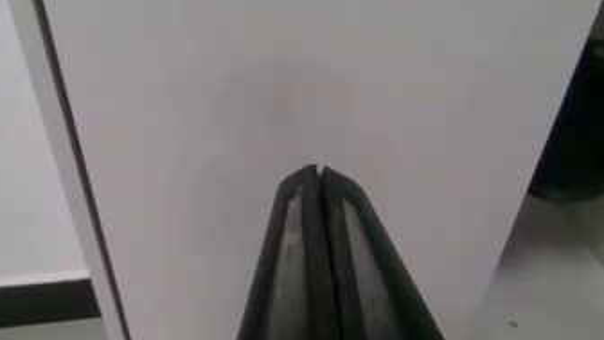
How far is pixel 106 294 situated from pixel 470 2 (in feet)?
0.847

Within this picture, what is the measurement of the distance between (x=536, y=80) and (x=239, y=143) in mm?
162

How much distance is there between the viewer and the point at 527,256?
75.0 centimetres

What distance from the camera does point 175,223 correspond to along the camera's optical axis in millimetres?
330

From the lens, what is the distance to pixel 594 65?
58.3cm

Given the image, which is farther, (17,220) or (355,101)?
(17,220)

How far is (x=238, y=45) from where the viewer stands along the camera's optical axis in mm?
271

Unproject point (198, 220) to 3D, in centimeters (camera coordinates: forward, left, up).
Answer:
(33.2, 6.0, -2.9)

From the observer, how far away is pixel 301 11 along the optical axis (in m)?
0.269

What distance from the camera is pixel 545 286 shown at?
2.351 ft

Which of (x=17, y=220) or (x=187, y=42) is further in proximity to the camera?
(x=17, y=220)

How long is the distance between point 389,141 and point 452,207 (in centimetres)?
7.7

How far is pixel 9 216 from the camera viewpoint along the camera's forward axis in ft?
2.301

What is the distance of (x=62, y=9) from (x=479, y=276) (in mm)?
326

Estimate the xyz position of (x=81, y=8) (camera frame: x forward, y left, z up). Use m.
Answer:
(0.243, 0.092, 0.067)

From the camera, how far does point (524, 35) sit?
1.000ft

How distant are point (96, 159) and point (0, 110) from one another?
0.393 metres

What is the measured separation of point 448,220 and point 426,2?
6.02 inches

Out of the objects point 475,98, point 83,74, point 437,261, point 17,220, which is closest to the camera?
point 83,74

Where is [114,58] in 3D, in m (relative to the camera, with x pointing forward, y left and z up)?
(0.260, 0.084, 0.049)

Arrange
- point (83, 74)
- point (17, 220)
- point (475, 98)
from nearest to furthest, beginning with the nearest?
point (83, 74) → point (475, 98) → point (17, 220)

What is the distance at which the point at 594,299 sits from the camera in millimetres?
708
